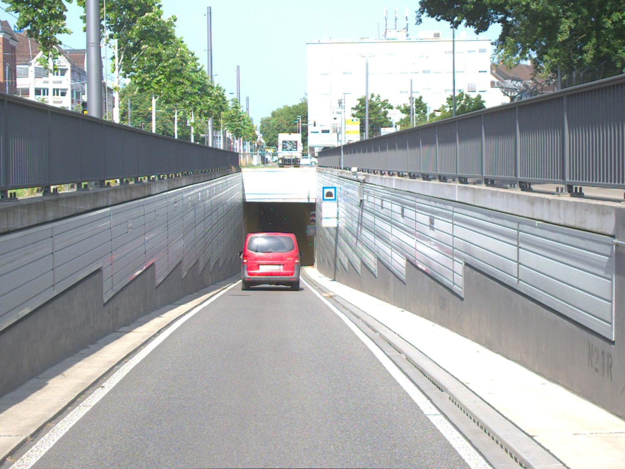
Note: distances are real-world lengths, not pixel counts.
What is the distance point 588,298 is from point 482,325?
602cm

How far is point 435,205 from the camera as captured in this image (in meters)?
22.6

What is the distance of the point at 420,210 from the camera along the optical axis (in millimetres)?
25416

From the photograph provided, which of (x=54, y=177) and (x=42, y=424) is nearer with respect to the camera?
(x=42, y=424)

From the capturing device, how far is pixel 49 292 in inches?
515

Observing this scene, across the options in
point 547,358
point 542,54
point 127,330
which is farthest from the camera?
point 542,54

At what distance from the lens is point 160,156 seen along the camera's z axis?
1072 inches

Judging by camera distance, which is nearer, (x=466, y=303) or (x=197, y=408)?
(x=197, y=408)

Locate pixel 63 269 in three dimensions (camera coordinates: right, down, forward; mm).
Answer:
(-2603, 360, 13921)

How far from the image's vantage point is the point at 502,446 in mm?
9503

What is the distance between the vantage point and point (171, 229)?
2677 cm

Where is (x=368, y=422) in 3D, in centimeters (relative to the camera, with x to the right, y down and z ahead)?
(44, 146, 1045)

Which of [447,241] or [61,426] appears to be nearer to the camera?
[61,426]

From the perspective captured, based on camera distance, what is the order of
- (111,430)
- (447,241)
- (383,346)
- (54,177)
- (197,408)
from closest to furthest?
1. (111,430)
2. (197,408)
3. (54,177)
4. (383,346)
5. (447,241)

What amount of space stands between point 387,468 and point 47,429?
2.67 metres

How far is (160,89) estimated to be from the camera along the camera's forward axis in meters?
43.5

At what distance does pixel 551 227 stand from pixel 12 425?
19.1 ft

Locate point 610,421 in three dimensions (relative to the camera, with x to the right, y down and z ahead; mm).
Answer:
(2263, 1414, 10217)

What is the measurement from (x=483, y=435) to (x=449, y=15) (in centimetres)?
4599

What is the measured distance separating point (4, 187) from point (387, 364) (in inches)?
202

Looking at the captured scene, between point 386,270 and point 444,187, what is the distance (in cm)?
1249

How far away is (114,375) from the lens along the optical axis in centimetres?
1338

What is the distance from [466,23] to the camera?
177ft
